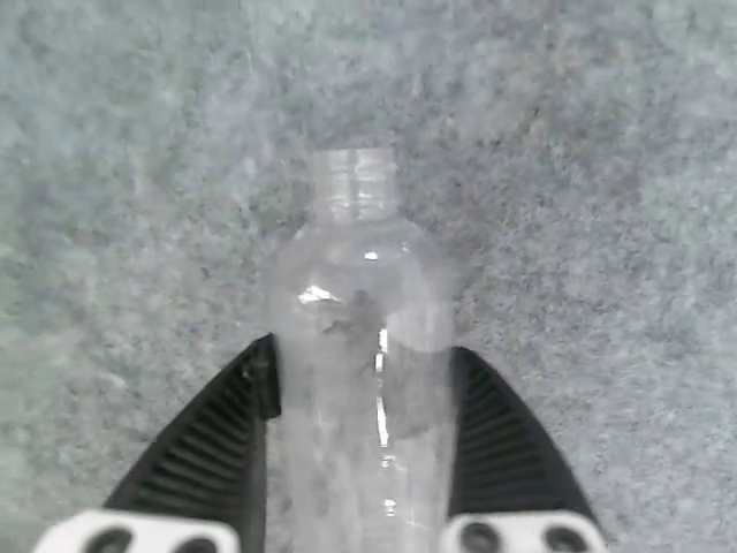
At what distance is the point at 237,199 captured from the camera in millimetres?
130

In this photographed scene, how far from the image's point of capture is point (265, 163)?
0.420 ft

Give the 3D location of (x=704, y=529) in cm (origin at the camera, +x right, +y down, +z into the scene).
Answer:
(10.9, 8.4, 17.3)

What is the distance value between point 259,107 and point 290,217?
2.7cm

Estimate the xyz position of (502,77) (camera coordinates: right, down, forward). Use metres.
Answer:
(0.030, -0.049, 0.128)

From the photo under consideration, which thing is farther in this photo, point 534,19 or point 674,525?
point 674,525

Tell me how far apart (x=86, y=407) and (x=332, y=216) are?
0.280 ft

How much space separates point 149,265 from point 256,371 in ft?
0.137

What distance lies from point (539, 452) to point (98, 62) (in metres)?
0.125

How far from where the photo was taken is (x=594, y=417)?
158 mm

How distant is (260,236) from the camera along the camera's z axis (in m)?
0.133

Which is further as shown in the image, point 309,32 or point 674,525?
point 674,525

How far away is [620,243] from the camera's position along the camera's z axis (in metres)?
0.143

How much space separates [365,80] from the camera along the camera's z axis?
0.411ft

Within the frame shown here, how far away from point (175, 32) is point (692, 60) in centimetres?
12.6

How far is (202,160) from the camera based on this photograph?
0.415ft

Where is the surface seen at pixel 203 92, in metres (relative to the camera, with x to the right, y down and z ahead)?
(-0.041, -0.043, 0.123)

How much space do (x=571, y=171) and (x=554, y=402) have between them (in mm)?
68

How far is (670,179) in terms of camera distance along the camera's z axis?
140 millimetres

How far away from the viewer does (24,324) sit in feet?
0.435
